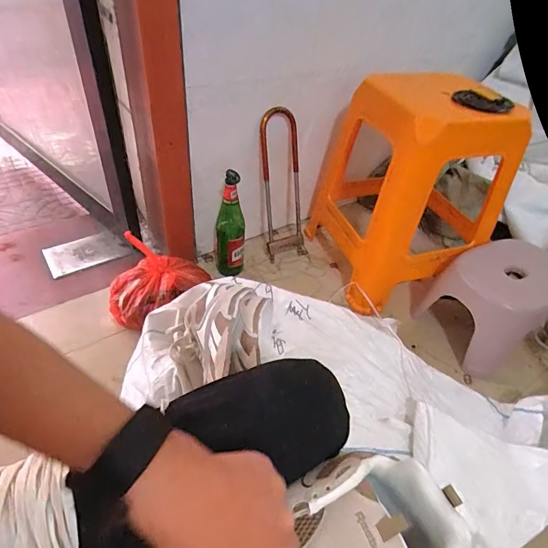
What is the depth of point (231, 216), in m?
0.91
